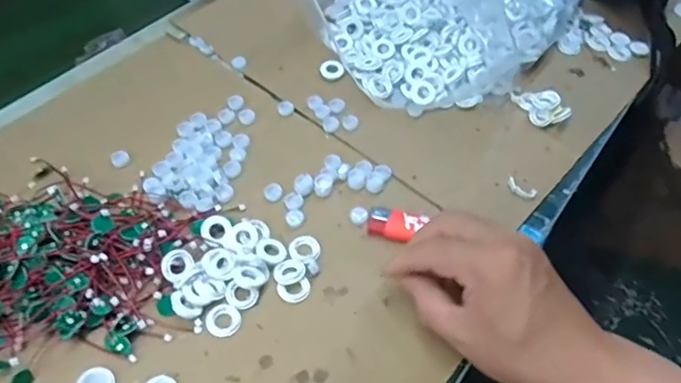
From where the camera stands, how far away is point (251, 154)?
0.474 m

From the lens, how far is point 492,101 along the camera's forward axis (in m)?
0.529

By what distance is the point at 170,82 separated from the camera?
1.730 feet

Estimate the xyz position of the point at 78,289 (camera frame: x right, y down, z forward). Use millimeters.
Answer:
(-173, 65, 369)

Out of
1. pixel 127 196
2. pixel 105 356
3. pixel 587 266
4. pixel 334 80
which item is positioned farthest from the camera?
pixel 587 266

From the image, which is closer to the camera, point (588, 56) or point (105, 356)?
point (105, 356)

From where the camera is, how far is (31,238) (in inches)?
15.24

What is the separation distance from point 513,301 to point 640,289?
1.097 metres

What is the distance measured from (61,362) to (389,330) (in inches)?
8.49

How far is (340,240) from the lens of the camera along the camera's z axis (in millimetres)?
429

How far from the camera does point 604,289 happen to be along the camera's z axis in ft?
4.032

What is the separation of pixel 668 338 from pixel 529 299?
42.00 inches

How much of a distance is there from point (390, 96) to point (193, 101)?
182mm

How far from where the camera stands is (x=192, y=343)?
0.373 metres

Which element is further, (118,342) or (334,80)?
(334,80)

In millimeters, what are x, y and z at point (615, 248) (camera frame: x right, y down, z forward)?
(613, 126, 1243)

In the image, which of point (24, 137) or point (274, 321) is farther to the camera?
point (24, 137)

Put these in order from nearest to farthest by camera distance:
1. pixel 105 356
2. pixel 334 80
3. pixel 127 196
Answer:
pixel 105 356, pixel 127 196, pixel 334 80

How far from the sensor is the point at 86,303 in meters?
0.369

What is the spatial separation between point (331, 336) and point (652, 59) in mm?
450

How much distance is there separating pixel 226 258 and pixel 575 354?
0.236 m

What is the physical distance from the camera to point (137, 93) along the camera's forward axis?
1.688ft

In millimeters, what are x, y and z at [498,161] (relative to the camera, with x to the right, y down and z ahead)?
(137, -26, 484)
